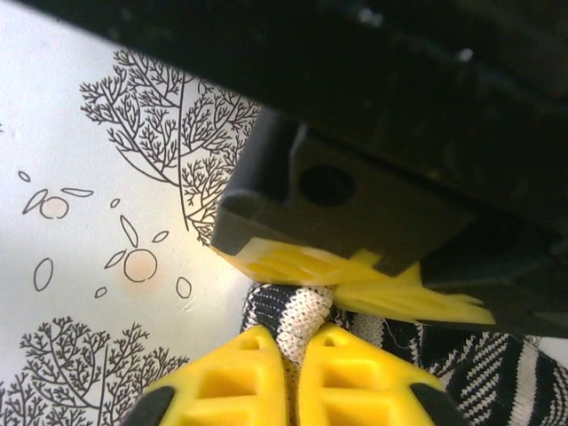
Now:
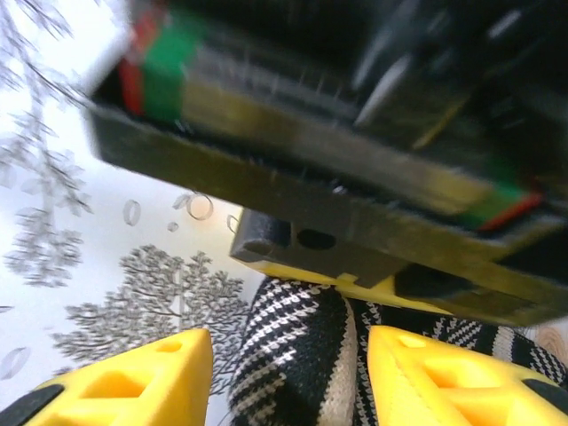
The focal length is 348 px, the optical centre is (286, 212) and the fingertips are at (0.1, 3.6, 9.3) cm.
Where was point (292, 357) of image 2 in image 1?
out of view
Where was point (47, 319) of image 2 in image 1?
out of view
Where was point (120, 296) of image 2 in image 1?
[16, 387]
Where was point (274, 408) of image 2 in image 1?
out of view
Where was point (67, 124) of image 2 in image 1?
out of view
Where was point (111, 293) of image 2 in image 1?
[4, 383]
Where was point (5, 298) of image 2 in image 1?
out of view
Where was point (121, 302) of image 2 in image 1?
[17, 394]
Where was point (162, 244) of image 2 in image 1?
[83, 315]
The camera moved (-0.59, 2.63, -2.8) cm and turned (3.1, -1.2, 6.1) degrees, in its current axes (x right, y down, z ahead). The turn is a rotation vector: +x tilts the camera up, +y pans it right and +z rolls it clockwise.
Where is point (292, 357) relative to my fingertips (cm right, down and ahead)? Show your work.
Same point in image 1: out of view, so can't triangulate
Depth ~ 9.3 cm
Right of the camera = (x - centre x) * depth / focal length = (292 - 286) * 9.3 / 348 = 0.2 cm
Down from the camera = (y - centre y) * depth / focal length = (357 - 212) * 9.3 / 348 = 3.9 cm
From the fingertips = (right, down, depth) - fingertips = (0.2, 3.9, 9.3) - (0.1, 3.6, 9.3) = (0.1, 0.3, 0.0) cm
Between the fingers? yes
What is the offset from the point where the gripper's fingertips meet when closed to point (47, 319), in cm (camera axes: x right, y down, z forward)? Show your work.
Same point in image 1: out of view, so can't triangulate
Depth ~ 9.9 cm
Right of the camera = (x - centre x) * depth / focal length = (47 - 286) * 9.9 / 348 = -6.8 cm
Down from the camera = (y - centre y) * depth / focal length = (319 - 212) * 9.9 / 348 = 3.0 cm
From the fingertips = (right, down, depth) - fingertips = (-6.8, 3.0, 9.9) - (0.1, 3.6, 9.3) = (-6.9, -0.6, 0.6) cm
Between the fingers? no
